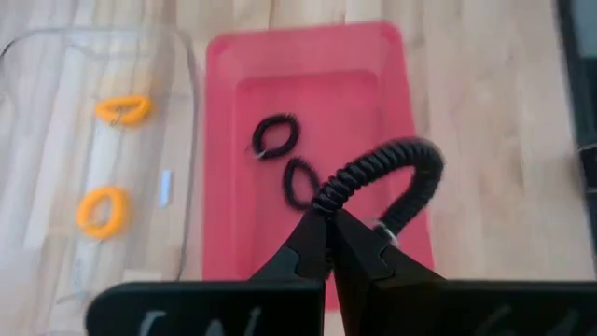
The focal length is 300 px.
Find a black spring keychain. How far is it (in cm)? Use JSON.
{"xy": [281, 119], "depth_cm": 33.1}
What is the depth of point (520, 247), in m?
0.305
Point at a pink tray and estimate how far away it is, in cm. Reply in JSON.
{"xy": [322, 74], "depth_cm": 34.9}
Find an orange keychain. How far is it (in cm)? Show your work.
Pixel: (106, 192)
Endpoints: (101, 188), (101, 238)
Span in the image = 238 − 188 = 50 px
Physical span ≈ 5.4 cm
Depth = focal length × physical span / span in the image = 300 × 5.4 / 50 = 32.4 cm
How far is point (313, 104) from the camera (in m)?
0.342
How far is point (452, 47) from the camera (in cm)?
34.8
